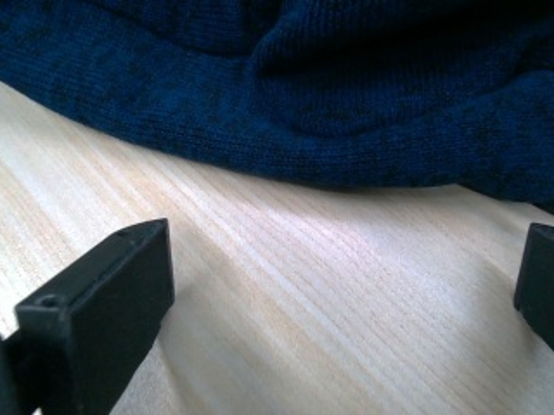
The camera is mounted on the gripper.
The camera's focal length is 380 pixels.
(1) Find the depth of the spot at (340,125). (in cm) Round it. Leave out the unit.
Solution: 12
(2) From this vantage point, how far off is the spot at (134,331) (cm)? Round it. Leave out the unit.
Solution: 7
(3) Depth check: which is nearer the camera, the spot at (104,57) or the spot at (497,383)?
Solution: spot at (497,383)
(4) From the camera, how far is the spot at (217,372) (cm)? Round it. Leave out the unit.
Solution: 9
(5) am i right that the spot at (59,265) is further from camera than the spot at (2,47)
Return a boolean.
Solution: False
